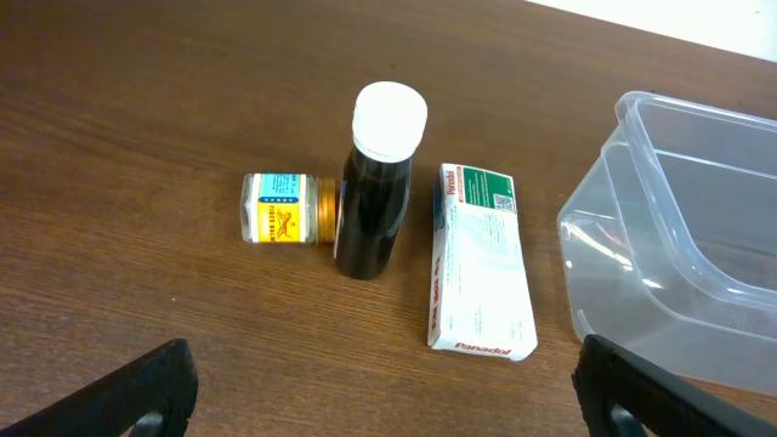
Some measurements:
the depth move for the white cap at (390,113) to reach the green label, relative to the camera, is farther
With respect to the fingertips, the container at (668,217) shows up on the right side of the frame.
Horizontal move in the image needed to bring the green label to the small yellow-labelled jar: left.
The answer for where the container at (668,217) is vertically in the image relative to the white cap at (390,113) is down.
